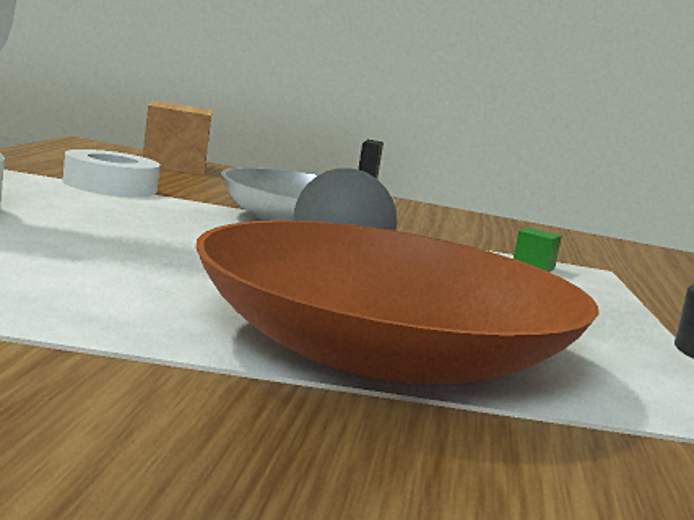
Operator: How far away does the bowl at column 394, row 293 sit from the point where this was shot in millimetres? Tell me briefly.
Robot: It's roughly 475 mm from the lens.
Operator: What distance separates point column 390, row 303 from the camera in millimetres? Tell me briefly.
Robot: Roughly 470 mm.
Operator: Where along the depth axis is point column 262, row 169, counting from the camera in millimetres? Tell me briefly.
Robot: About 690 mm.
